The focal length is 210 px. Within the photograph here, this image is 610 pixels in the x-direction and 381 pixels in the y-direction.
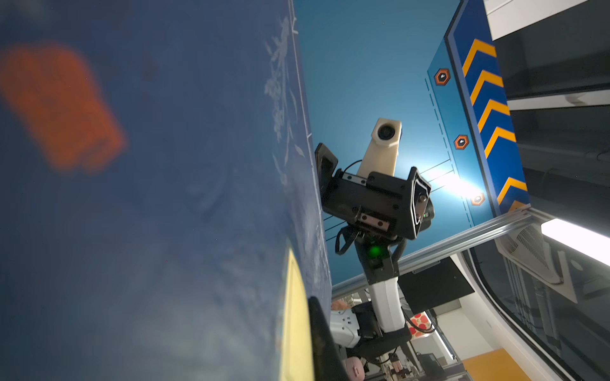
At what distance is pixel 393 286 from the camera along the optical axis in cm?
38.6

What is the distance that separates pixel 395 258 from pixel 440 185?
0.480m

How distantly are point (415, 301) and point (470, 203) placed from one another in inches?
15.44

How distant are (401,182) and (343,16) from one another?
55.3cm

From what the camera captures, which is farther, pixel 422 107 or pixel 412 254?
pixel 412 254

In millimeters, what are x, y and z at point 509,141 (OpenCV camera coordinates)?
(657, -133, 660)

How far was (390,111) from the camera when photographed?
25.74 inches

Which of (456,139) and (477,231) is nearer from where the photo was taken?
(456,139)

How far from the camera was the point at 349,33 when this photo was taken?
0.604m

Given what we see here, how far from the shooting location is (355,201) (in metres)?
0.276

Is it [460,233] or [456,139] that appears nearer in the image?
[456,139]

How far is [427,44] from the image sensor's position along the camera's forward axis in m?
0.604

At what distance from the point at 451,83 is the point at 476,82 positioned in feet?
0.234

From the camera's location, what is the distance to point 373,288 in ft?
1.276

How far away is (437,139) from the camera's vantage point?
2.194 ft

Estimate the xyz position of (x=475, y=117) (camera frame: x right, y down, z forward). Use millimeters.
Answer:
(543, -197, 648)

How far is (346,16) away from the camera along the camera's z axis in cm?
59.4
